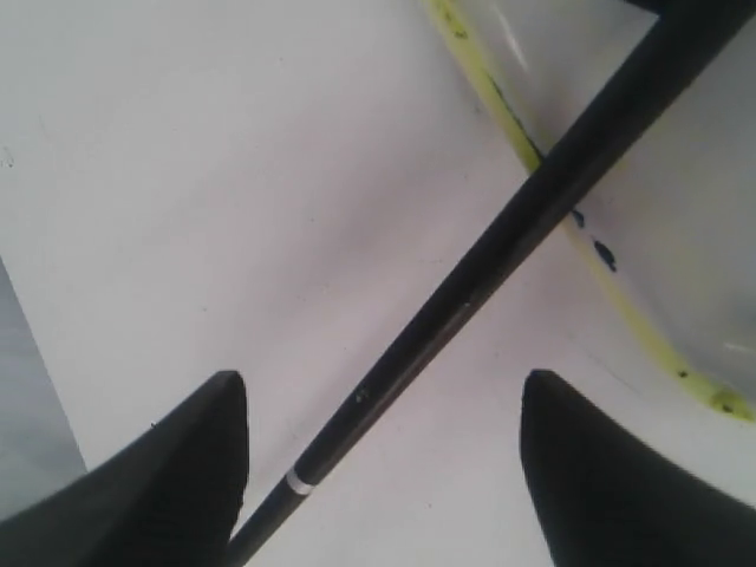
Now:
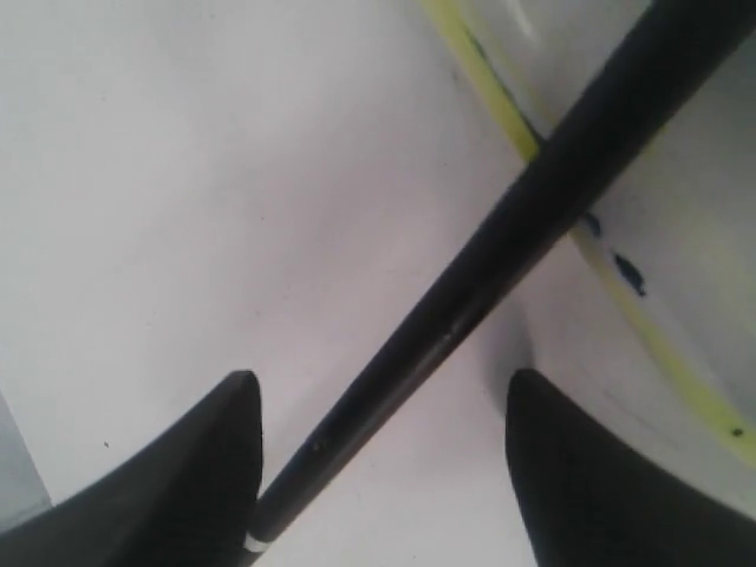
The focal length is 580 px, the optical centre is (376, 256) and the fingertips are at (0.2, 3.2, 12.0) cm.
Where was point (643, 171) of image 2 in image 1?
[617, 177]
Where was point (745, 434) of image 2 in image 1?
[689, 375]
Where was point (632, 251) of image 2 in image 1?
[608, 238]
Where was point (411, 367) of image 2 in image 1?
[438, 331]
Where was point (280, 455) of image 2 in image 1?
[328, 407]
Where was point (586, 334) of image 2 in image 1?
[572, 306]
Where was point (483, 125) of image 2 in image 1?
[496, 145]
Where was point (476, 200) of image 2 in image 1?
[488, 202]
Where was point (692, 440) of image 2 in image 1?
[652, 386]
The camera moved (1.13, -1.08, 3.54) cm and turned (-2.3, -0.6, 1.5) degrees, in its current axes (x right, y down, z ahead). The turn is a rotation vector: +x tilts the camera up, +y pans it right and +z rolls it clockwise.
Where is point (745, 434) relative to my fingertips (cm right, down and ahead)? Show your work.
In image 1: (689, 375)
Lens distortion: small
Without the rotation = (689, 375) rotated by (2.3, 0.6, -1.5) degrees = (697, 343)
Shift in y = 343 − 434 = -91 px
Pixels from centre = 343 − 256 = 87 px
Depth = (focal length × move down − pixels from centre × move ahead) ÷ shift = (580 × (-1.08) − 87 × 3.54) ÷ (-91) = (-626.4 − 307.98) ÷ (-91) = -934.38 ÷ (-91) = 10.3 cm
Right of the camera = (x − centre x) × depth ÷ focal length = (745 − 376) × 10.3 ÷ 580 = 6.6 cm
Down from the camera = (y − centre y) × depth ÷ focal length = (434 − 256) × 10.3 ÷ 580 = 3.2 cm
From the fingertips = (right, down, depth) − fingertips = (6.6, 3.2, 10.3) − (0.2, 3.2, 12.0) = (6.4, 0.0, -1.7) cm
Between the fingers? no
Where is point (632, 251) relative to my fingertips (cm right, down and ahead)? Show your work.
In image 1: (608, 238)
Lens distortion: small
Without the rotation = (608, 238) rotated by (2.3, 0.6, -1.5) degrees = (615, 208)
Shift in y = 208 − 251 = -43 px
Pixels from centre = 208 − 256 = -48 px
Depth = (focal length × move down − pixels from centre × move ahead) ÷ shift = (580 × (-1.08) − (-48) × 3.54) ÷ (-43) = (-626.4 − (-169.92)) ÷ (-43) = -456.48 ÷ (-43) = 10.6 cm
Right of the camera = (x − centre x) × depth ÷ focal length = (632 − 376) × 10.6 ÷ 580 = 4.7 cm
Down from the camera = (y − centre y) × depth ÷ focal length = (251 − 256) × 10.6 ÷ 580 = -0.1 cm
From the fingertips = (right, down, depth) − fingertips = (4.7, -0.1, 10.6) − (0.2, 3.2, 12.0) = (4.5, -3.3, -1.4) cm
Between the fingers? no
